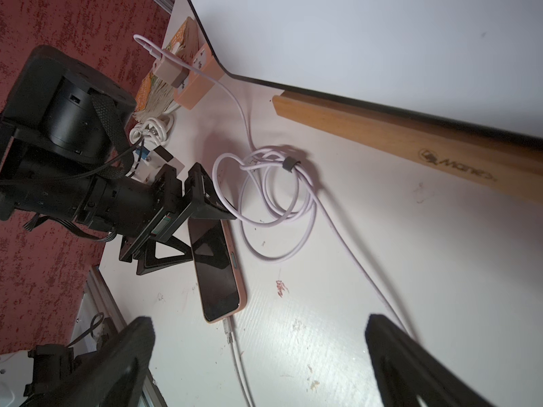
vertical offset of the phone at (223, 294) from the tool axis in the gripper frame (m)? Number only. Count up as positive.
-0.138
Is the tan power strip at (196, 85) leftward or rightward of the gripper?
left
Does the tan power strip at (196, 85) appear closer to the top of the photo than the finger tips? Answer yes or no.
Yes
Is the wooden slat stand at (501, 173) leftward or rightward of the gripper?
right
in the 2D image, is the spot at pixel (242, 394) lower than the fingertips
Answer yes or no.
Yes
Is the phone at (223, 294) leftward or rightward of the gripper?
left
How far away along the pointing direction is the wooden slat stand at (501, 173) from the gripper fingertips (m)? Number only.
0.044
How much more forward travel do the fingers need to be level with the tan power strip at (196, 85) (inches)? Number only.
14.8
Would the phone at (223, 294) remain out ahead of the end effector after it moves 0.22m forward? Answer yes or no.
No
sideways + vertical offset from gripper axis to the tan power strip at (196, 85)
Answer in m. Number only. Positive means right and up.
(-0.108, 0.076)
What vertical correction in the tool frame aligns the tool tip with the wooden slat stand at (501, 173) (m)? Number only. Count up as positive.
0.049
